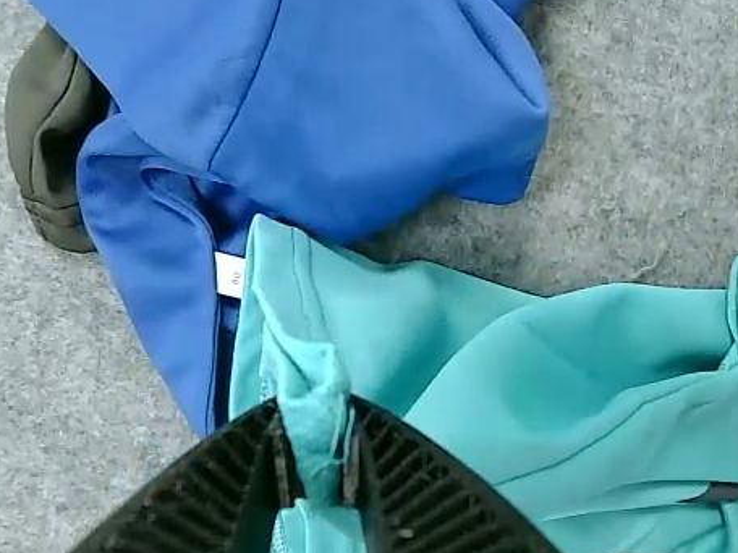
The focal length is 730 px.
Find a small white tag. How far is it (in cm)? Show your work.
Location: (230, 269)
Edge pixels: (229, 254), (229, 296)
Apparent size = 296 - 254 = 42 px
Actual size ≈ 1.4 cm
Depth = focal length * actual size / apparent size = 730 * 1.4 / 42 = 24.3 cm
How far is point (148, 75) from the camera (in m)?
0.224
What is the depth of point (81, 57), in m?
0.233
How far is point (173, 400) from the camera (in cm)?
25.9
